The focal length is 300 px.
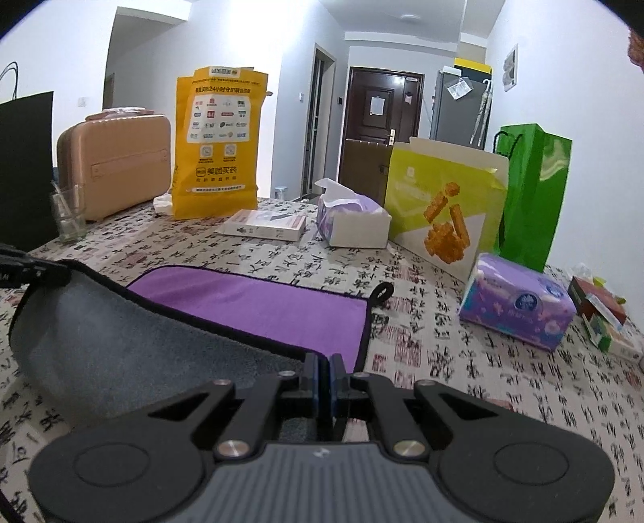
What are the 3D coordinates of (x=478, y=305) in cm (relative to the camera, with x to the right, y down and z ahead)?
(17.6, 1.7, 30.8)

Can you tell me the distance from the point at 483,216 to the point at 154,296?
434 mm

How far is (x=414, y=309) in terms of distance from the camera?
1.117ft

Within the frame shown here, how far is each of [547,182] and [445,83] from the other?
111.14 inches

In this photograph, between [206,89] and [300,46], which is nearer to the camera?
[206,89]

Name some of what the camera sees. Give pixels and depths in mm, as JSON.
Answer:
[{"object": "lime carton", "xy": [442, 209], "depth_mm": 422}, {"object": "green bag", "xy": [531, 189], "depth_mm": 369}]

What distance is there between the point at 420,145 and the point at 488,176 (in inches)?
5.89

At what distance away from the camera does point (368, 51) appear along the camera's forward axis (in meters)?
3.59

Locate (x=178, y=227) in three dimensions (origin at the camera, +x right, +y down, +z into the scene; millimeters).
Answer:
(-279, -120, 521)

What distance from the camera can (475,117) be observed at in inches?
91.06

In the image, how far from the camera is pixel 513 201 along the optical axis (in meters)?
0.39

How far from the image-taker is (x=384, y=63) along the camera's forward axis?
3.63 m

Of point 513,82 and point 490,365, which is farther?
point 513,82

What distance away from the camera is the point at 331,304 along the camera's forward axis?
32.7 cm

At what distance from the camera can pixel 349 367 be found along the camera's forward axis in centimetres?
24.5

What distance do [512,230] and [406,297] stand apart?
0.746 ft

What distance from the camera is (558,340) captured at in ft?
0.87

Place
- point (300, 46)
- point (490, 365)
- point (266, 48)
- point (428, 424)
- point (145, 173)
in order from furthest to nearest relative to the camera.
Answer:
point (300, 46)
point (266, 48)
point (145, 173)
point (490, 365)
point (428, 424)
